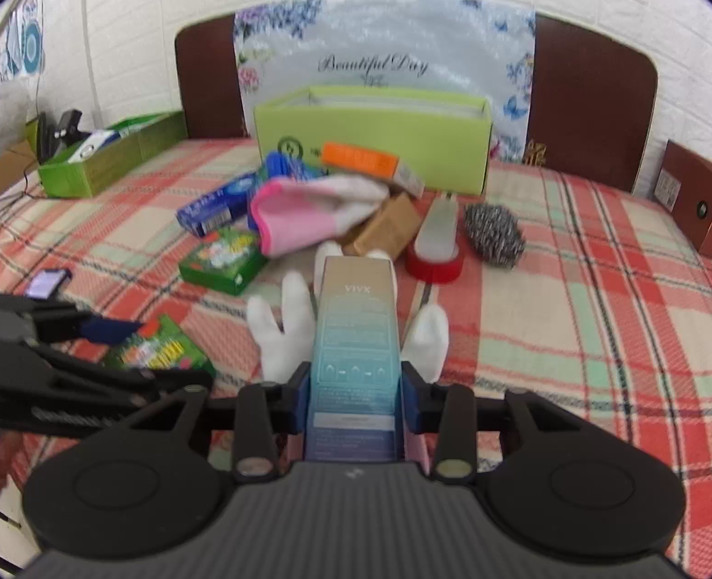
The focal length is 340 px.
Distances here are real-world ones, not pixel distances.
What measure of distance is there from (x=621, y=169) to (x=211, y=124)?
2.442 feet

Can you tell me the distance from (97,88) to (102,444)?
1026 millimetres

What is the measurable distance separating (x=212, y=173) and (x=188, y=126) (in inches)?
11.11

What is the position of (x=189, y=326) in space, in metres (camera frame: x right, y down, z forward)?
(-0.120, 0.027, 0.224)

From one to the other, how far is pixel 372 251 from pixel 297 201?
0.067m

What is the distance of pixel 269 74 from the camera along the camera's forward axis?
1.565ft

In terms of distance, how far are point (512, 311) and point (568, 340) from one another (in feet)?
0.160

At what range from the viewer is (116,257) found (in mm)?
293

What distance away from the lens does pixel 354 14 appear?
0.382 metres

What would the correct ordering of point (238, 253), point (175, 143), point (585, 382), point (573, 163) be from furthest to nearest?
point (175, 143) → point (573, 163) → point (238, 253) → point (585, 382)

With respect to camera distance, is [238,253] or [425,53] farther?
[425,53]

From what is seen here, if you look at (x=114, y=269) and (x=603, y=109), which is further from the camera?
(x=603, y=109)

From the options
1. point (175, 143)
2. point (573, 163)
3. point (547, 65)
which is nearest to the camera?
point (547, 65)

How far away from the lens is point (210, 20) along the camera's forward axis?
43.3 centimetres

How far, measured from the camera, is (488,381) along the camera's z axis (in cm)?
18.8

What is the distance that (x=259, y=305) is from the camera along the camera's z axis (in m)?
0.218

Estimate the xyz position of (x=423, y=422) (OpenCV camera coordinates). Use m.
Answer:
(0.019, 0.038, 0.091)

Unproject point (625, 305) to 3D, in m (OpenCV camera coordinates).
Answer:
(0.237, 0.014, 0.229)

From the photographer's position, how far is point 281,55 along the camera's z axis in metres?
0.450

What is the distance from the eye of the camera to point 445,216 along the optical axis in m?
0.286

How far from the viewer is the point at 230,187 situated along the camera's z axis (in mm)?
355

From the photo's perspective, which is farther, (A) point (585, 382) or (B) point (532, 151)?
(B) point (532, 151)

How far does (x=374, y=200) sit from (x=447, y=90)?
0.972 feet
